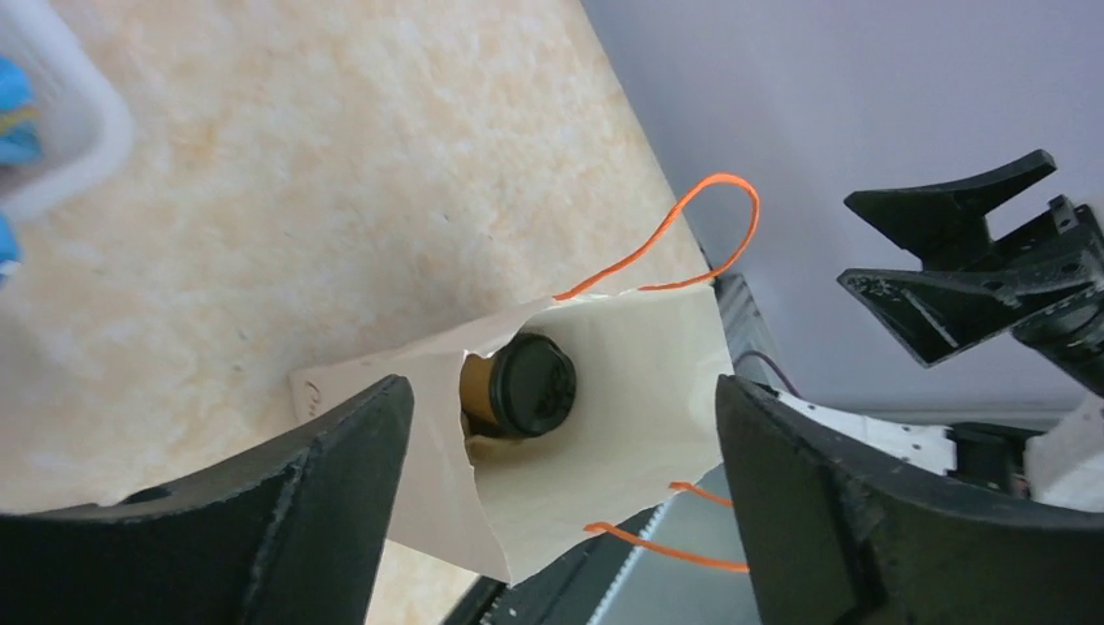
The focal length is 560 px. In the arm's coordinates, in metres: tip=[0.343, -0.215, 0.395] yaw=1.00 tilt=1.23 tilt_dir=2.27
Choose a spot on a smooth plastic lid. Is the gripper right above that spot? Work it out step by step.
Smooth plastic lid: at (534, 370)
Going straight down, the gripper lands at: (250, 429)
Gap right in the picture ≈ 0.185 m
Gap up in the picture ≈ 0.051 m
Picture right, in the arm's axes = (cos(yaw), sin(yaw)) = (cos(1.00), sin(1.00)) = (0.540, 0.841)
Picture up, in the arm's axes = (-sin(yaw), cos(yaw)) = (-0.841, 0.540)
Move = gap right * picture right + gap up * picture up = 0.185 * (0.540, 0.841) + 0.051 * (-0.841, 0.540) = (0.057, 0.183) m
Target = tip + move = (0.343, -0.215) + (0.057, 0.183) = (0.400, -0.032) m
Distance to move = sqrt(0.057^2 + 0.183^2) = 0.192 m
Lined up (within 0.02 m)? 0.192 >= 0.02, so no
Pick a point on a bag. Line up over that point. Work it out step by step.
Bag: at (577, 469)
Going straight down, the gripper lands at: (250, 429)
Gap right in the picture ≈ 0.190 m
Gap up in the picture ≈ -0.028 m
Picture right, in the arm's axes = (cos(yaw), sin(yaw)) = (cos(1.00), sin(1.00)) = (0.540, 0.841)
Picture up, in the arm's axes = (-sin(yaw), cos(yaw)) = (-0.841, 0.540)
Move = gap right * picture right + gap up * picture up = 0.190 * (0.540, 0.841) + (-0.028) * (-0.841, 0.540) = (0.126, 0.145) m
Target = tip + move = (0.343, -0.215) + (0.126, 0.145) = (0.469, -0.070) m
Distance to move = sqrt(0.126^2 + 0.145^2) = 0.192 m
Lined up already (within 0.02 m)? 0.192 >= 0.02, so no
